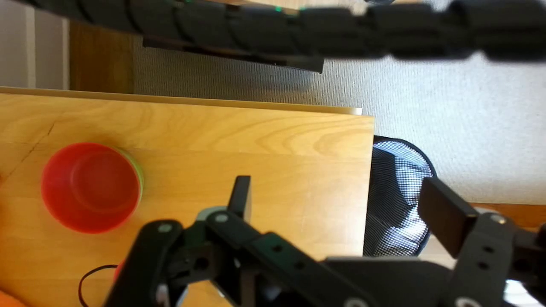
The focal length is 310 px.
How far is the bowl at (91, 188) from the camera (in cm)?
41.0
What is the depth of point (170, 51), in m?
1.16
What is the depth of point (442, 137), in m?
1.26
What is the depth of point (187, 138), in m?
0.45
